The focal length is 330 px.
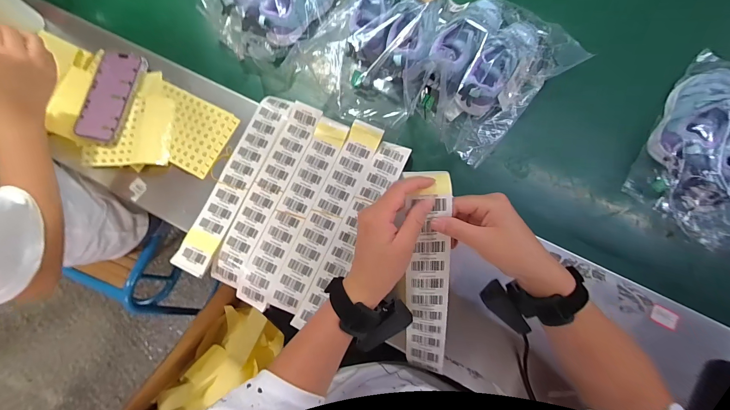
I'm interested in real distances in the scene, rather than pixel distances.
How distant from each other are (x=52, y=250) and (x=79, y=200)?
0.461 ft

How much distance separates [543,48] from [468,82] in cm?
15.0

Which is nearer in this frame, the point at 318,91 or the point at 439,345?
the point at 439,345

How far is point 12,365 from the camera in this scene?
3.605 ft

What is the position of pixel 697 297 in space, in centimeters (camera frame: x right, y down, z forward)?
(47.6, 13.2, 46.8)

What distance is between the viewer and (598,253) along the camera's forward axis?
51.6cm

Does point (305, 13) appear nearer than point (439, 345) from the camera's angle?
No

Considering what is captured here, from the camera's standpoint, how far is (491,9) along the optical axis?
0.54m

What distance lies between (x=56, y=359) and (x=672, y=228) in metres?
1.68

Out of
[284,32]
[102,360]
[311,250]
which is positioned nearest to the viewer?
[311,250]

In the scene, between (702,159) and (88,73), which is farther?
(88,73)

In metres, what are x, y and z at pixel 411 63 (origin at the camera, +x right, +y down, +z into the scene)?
(0.076, -0.228, 0.528)

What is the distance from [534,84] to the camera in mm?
540

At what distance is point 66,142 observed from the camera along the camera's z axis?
1.749 feet

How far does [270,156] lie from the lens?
526 millimetres

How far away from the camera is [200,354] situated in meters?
0.88

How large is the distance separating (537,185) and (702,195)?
21.2cm

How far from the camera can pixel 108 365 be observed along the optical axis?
3.610 feet

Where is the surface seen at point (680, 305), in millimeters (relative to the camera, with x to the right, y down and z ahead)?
(444, 142, 460)

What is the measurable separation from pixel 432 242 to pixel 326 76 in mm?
360

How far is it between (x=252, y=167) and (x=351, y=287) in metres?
0.28

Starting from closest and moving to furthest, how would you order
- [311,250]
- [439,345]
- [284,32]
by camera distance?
[439,345]
[311,250]
[284,32]

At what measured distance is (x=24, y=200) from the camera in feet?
1.33
